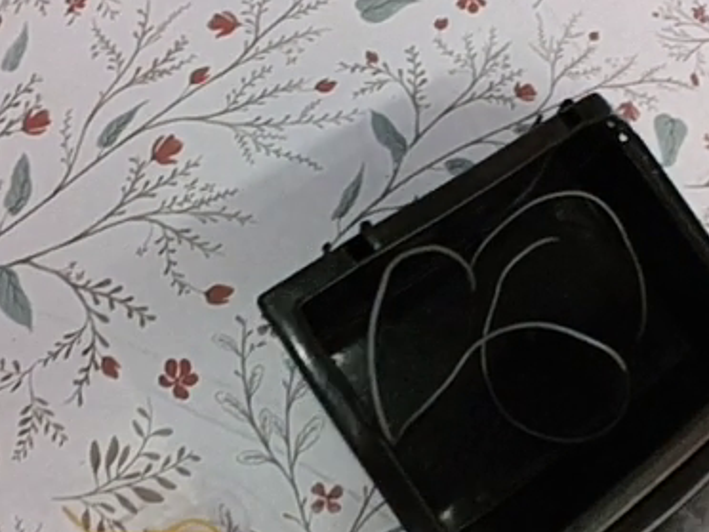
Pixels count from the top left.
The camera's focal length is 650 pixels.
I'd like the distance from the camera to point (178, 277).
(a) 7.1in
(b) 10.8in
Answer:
(b) 10.8in
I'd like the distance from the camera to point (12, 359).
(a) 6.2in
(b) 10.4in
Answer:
(b) 10.4in
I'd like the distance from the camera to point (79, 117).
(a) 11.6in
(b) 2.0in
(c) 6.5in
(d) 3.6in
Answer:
(a) 11.6in
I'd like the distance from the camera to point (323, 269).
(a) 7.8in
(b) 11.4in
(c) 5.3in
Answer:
(a) 7.8in
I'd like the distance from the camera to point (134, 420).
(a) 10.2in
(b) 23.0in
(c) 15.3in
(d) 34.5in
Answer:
(a) 10.2in
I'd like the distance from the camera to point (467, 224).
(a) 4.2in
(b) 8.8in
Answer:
(b) 8.8in
